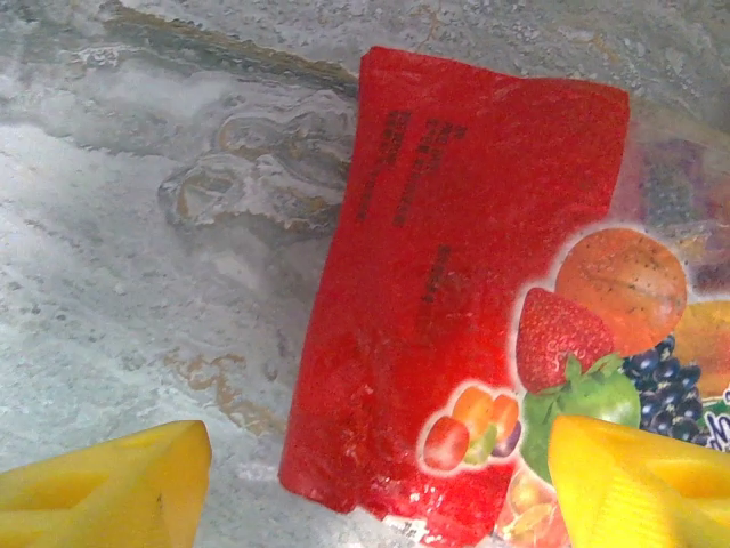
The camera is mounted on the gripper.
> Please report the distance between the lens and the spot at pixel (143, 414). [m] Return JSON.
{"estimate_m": 0.155}
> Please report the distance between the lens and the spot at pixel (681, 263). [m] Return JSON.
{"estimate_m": 0.117}
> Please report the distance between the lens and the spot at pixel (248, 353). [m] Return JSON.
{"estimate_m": 0.160}
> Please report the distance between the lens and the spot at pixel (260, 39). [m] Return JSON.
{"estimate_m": 0.154}
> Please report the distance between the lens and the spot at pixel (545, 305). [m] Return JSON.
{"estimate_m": 0.115}
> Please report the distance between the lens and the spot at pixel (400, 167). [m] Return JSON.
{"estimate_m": 0.127}
